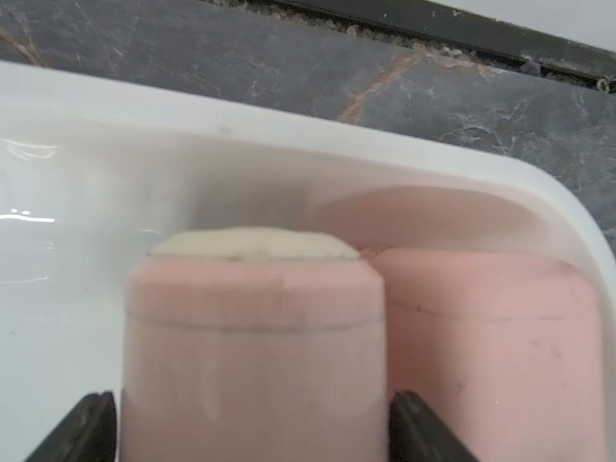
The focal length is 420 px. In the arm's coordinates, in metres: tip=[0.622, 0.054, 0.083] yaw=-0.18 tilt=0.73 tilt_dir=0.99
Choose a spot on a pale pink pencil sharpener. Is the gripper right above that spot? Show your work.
Pale pink pencil sharpener: pixel (252, 321)
Spot straight below the gripper: (252, 413)
Offset right in the picture ≈ -0.009 m
Offset up in the picture ≈ 0.022 m
Picture right, in the arm's axes = (cos(yaw), sin(yaw)) = (cos(-0.18), sin(-0.18)) = (0.984, -0.179)
Picture up, in the arm's axes = (-sin(yaw), cos(yaw)) = (0.179, 0.984)
Move = offset right × picture right + offset up × picture up = -0.009 × (0.984, -0.179) + 0.022 × (0.179, 0.984) = (-0.005, 0.023) m
Goal = tip + move = (0.622, 0.054) + (-0.005, 0.023) = (0.617, 0.077) m
Distance to move = √((-0.005)² + 0.023²) = 0.024 m
Lined up (within 0.02 m)? 0.024 ≥ 0.02, so no
